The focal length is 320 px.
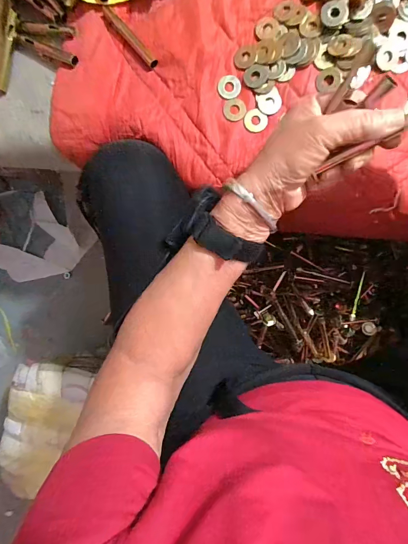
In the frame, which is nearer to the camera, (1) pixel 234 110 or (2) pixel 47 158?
(1) pixel 234 110

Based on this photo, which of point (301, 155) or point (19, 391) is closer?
point (301, 155)

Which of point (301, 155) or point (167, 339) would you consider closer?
point (301, 155)

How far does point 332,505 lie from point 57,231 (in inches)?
32.98

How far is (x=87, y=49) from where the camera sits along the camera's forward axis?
1.204 feet

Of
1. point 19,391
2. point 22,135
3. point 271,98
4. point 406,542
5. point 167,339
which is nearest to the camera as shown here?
point 406,542

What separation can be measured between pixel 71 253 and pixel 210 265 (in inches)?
26.66

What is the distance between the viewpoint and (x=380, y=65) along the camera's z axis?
0.328 meters

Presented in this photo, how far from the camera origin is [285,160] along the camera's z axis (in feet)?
0.796

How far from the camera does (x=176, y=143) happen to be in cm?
34.7

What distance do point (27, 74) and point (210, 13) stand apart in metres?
0.229

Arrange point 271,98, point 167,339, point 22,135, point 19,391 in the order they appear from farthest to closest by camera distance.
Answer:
point 19,391 > point 22,135 > point 271,98 > point 167,339

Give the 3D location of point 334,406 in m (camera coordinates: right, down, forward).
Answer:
(0.128, 0.132, 0.312)

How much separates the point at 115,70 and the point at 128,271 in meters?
0.228

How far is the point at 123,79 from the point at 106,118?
48 mm

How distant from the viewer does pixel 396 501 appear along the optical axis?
0.699 ft

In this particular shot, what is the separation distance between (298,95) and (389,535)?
0.379 metres

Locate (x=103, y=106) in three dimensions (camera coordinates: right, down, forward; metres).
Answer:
(-0.112, -0.185, 0.356)

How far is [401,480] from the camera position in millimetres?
230

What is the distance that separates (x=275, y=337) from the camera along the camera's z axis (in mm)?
650

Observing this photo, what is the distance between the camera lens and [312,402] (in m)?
0.315

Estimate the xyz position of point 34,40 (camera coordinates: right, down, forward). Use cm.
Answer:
(-20.0, -27.5, 37.7)

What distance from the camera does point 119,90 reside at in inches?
14.03
